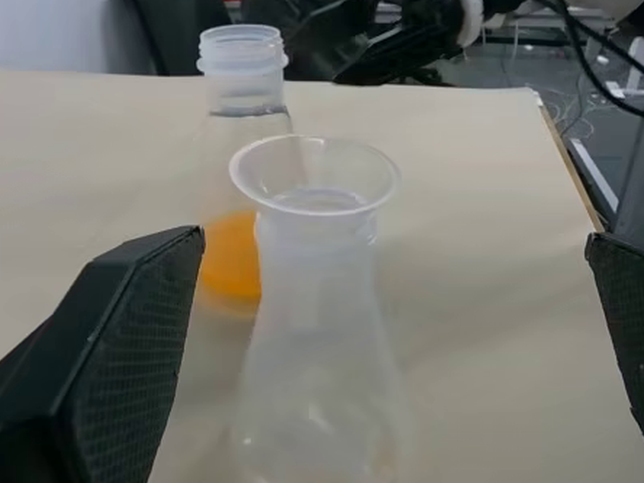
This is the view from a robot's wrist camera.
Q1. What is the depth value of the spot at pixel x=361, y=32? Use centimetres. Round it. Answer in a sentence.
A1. The z-distance from the camera to the spot at pixel x=361, y=32 is 34 centimetres.

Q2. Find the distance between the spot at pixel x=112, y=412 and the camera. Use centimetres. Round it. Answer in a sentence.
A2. In camera coordinates, the spot at pixel x=112, y=412 has a depth of 7 centimetres.

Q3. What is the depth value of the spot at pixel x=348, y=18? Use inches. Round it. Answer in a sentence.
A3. From the viewpoint of this photo, the spot at pixel x=348, y=18 is 13 inches away.

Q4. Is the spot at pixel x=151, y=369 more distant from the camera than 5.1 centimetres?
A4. yep

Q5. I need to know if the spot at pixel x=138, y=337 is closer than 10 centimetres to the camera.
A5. yep

